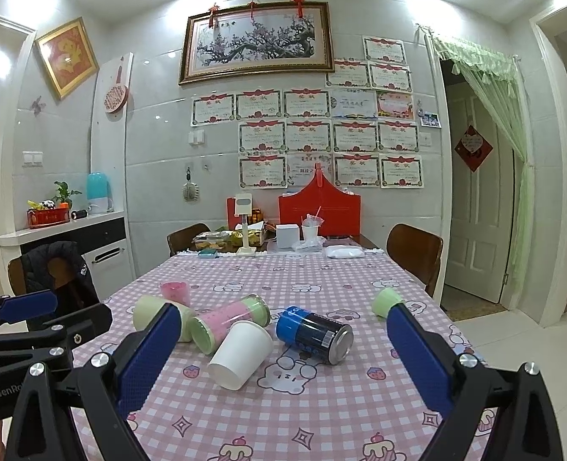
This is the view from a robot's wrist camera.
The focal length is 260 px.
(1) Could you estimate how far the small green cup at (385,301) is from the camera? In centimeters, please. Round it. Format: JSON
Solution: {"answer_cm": 47}
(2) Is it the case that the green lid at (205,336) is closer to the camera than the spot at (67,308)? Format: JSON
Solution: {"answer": true}
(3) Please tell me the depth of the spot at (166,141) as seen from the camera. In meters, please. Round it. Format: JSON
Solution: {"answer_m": 1.48}
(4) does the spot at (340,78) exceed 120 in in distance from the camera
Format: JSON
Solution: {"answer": false}
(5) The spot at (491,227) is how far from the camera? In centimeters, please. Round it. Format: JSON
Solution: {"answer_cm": 175}
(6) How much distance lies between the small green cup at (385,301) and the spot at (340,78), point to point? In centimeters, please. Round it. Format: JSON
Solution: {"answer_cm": 138}
